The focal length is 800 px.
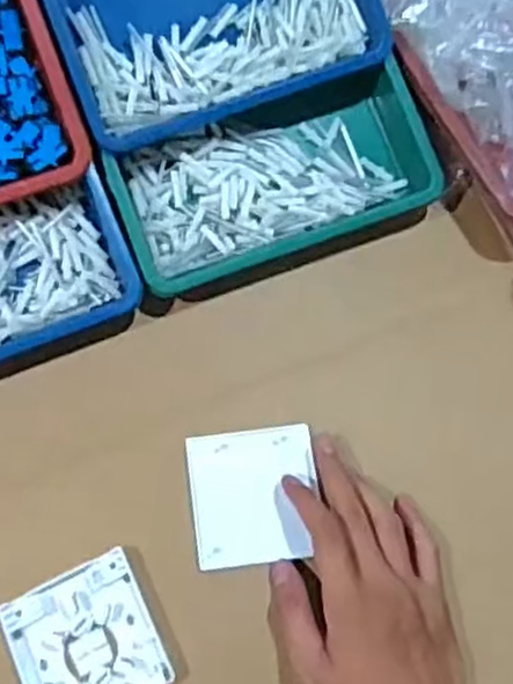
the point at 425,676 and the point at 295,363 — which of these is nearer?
the point at 425,676

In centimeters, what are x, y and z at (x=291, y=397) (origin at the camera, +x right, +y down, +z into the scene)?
(2.5, 4.0, 61.1)

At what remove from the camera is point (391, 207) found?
0.607 metres

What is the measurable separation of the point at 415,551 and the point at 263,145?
1.005 ft

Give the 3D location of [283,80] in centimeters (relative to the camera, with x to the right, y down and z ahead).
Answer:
(2.0, -19.6, 58.3)

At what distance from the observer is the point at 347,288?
2.011ft

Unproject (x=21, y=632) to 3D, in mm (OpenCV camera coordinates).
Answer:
(-151, 184, 525)

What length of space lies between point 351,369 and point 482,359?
94 millimetres

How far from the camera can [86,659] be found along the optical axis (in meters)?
0.527

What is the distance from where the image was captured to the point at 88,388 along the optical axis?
598mm

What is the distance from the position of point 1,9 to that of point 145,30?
0.342 feet

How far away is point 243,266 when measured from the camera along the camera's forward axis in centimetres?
58.7

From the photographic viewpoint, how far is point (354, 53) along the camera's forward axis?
1.923 feet

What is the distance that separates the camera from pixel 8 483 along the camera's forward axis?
577 millimetres

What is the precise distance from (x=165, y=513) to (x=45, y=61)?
33.6 centimetres

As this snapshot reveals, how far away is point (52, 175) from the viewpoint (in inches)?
21.63

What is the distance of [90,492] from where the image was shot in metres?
0.591

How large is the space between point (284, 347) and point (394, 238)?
119mm

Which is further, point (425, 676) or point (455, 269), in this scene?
point (455, 269)

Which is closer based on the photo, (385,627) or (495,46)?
(385,627)

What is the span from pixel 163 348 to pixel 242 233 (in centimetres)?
10.9
